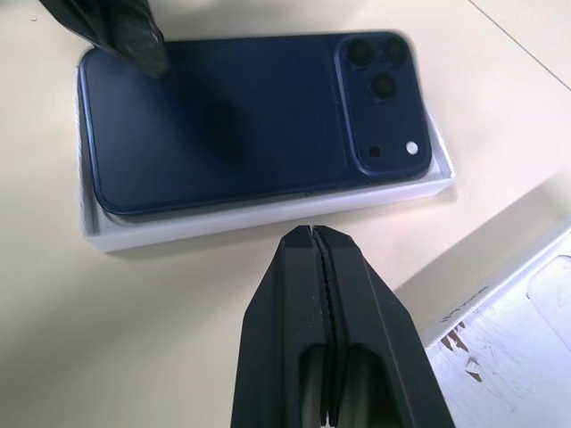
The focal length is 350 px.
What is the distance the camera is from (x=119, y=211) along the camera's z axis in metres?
0.133

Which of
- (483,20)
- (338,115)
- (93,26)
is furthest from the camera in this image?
(483,20)

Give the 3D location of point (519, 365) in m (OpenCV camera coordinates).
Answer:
(0.108, 0.069, 0.158)

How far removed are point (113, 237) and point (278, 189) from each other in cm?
6.6

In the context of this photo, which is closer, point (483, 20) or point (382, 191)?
point (382, 191)

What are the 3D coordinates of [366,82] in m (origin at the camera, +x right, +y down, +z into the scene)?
(0.039, -0.059, 0.158)

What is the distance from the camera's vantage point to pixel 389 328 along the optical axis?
62mm

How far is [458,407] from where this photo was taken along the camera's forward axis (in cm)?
14.5

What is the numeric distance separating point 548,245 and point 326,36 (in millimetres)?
155

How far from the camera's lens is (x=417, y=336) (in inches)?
2.47

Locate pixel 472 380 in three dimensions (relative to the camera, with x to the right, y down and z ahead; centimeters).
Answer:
(8.3, 7.2, 15.1)

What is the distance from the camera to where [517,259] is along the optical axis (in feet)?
0.589

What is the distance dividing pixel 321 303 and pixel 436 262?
0.128 m

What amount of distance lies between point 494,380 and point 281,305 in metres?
0.141

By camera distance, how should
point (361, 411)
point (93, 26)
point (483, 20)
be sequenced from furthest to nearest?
1. point (483, 20)
2. point (93, 26)
3. point (361, 411)

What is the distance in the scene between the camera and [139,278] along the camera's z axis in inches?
5.46

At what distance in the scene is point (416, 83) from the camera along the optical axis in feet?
0.540

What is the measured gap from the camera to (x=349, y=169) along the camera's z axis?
150mm

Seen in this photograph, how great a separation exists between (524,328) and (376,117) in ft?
0.397

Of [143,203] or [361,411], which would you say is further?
[143,203]

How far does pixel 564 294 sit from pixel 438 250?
6.6cm

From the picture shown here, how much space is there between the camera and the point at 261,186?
0.461 feet

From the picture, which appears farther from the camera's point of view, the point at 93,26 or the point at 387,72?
the point at 387,72
